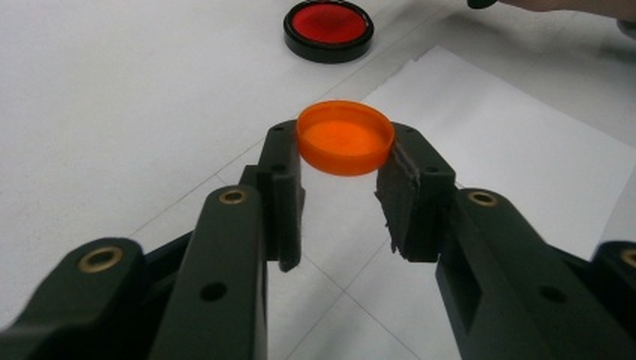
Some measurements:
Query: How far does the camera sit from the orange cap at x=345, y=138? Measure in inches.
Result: 4.4 inches
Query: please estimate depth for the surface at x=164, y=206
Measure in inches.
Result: 6.5 inches
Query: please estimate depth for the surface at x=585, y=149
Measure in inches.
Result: 8.0 inches
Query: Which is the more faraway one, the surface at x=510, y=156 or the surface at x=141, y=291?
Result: the surface at x=510, y=156
